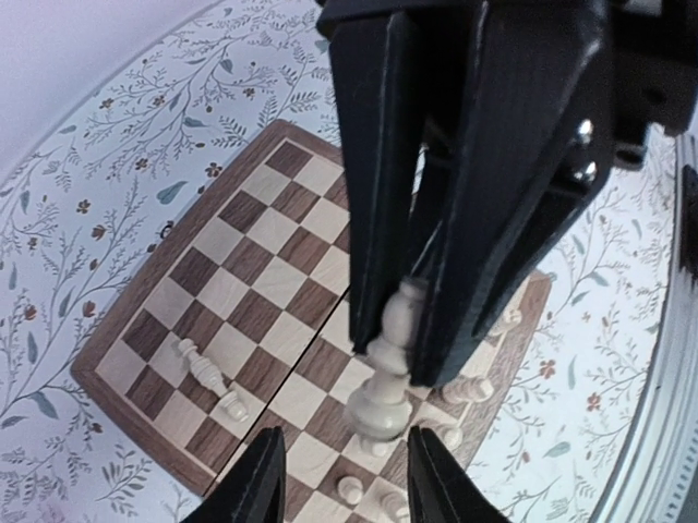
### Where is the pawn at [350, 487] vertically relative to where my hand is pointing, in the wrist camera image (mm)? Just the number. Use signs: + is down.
139

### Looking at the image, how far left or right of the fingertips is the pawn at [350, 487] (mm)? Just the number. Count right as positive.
2

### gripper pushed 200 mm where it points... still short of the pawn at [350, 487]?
No

